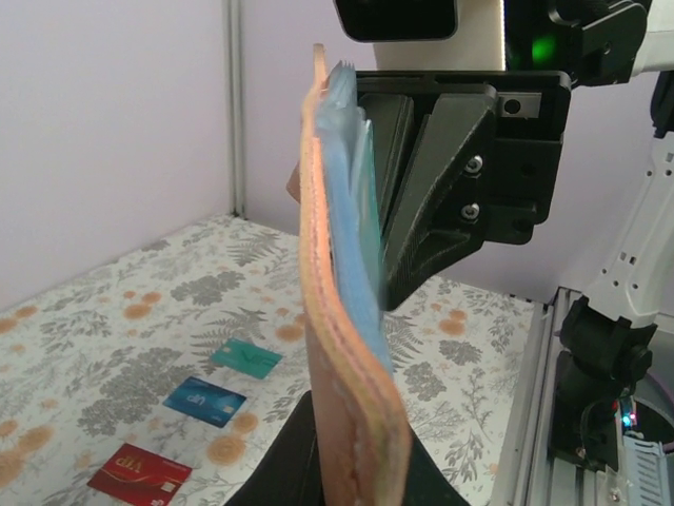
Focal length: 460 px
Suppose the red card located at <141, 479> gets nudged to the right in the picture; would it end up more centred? yes
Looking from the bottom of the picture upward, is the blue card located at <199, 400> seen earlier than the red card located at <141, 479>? no
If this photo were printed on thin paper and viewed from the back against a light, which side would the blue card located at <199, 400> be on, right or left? right
